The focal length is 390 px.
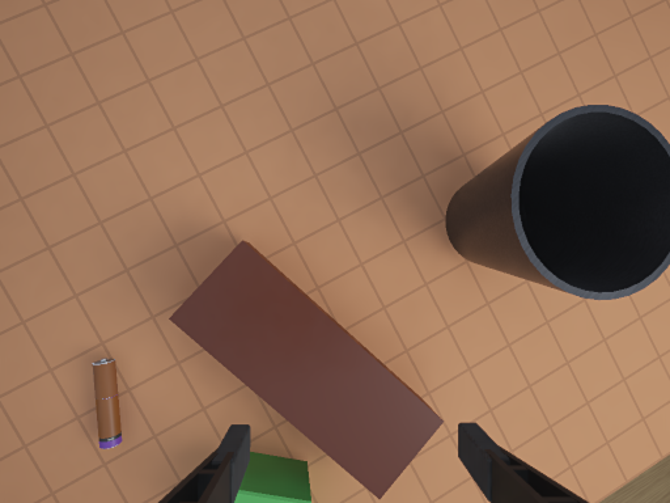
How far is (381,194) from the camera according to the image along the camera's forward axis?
0.232 meters

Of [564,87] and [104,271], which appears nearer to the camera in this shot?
[104,271]

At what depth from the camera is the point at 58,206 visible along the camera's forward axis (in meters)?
0.209

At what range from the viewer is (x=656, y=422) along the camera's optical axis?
0.830 ft

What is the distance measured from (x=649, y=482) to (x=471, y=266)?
1587 mm

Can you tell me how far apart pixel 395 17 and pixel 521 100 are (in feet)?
0.303

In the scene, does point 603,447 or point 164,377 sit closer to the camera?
point 164,377

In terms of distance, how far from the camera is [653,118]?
0.838 ft

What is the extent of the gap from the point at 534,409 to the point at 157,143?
27.3 centimetres

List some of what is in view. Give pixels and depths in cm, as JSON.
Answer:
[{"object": "block", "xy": [308, 368], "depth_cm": 19.1}, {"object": "battery", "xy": [107, 402], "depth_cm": 20.2}, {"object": "cup", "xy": [572, 206], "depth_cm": 20.7}]

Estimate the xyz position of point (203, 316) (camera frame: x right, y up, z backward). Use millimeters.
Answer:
(-62, -31, -185)

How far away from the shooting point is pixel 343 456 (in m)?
0.192

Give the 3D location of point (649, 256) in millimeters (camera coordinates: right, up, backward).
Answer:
(130, -2, -162)

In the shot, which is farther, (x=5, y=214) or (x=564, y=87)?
(x=564, y=87)

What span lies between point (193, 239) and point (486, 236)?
0.153 metres

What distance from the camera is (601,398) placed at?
24.8cm

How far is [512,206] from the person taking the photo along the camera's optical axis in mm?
148

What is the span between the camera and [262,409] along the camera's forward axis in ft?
0.726
